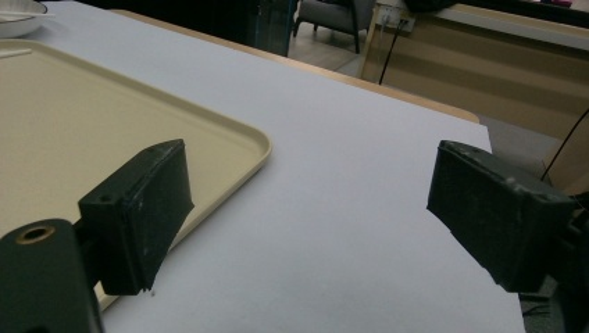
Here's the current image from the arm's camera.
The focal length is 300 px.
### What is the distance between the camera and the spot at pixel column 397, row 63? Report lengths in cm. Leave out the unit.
148.7

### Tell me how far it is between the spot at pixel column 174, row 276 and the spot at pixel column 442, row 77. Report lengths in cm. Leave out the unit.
155.5

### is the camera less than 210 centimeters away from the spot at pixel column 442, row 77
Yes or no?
Yes

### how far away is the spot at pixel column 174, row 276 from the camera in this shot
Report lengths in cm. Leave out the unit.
16.6

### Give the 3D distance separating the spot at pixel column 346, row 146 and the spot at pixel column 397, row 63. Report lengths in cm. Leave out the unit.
136.2

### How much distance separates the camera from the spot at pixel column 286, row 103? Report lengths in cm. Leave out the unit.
36.5

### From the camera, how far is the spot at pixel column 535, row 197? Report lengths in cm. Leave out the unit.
6.7

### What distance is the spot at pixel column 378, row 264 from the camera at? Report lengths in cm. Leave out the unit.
19.1

